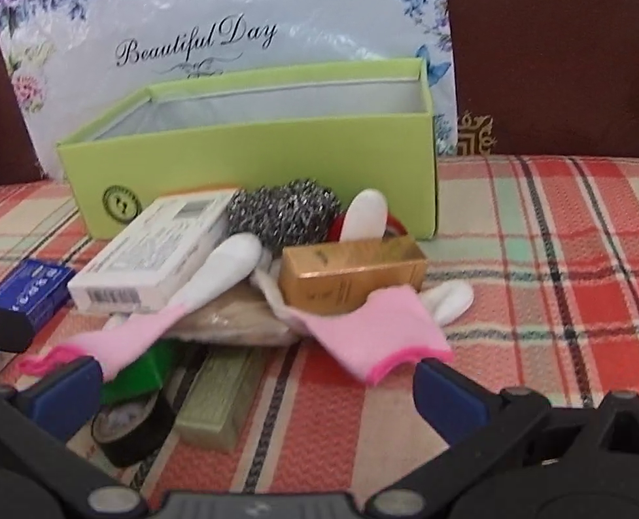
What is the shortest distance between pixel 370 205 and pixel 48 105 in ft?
1.39

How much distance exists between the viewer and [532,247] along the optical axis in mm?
303

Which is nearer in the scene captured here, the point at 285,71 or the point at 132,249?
the point at 132,249

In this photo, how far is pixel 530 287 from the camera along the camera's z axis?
27.4 cm

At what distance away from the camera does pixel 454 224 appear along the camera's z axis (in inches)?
13.15

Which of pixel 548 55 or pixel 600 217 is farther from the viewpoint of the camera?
pixel 548 55

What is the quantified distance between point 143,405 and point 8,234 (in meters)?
0.32

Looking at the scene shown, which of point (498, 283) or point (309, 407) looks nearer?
point (309, 407)

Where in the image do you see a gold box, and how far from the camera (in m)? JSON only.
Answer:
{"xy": [350, 273], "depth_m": 0.249}

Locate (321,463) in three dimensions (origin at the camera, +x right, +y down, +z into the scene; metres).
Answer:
(0.003, 0.087, 0.196)

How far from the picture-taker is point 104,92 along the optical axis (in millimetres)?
457

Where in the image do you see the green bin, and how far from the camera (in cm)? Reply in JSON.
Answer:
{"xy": [268, 152], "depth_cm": 29.8}

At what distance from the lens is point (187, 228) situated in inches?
10.82

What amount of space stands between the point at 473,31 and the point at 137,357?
36.8 centimetres

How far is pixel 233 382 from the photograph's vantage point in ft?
0.69

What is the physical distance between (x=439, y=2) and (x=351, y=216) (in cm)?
23.8

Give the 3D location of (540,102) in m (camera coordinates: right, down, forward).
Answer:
(0.206, -0.139, 0.397)

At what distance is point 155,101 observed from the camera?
45.3cm

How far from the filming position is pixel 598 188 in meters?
0.34
